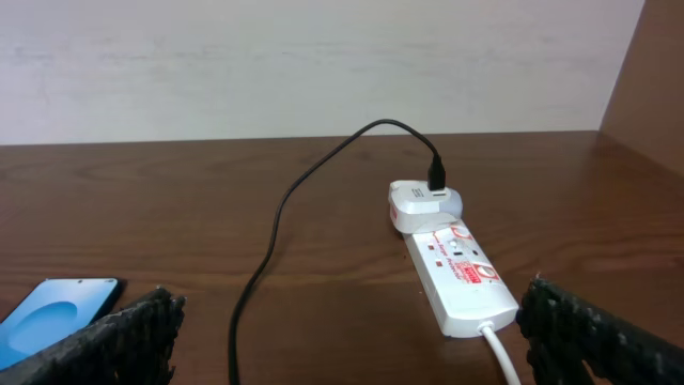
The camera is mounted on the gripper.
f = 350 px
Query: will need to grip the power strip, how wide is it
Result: 6.7cm
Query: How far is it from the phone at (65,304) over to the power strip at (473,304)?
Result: 34.0cm
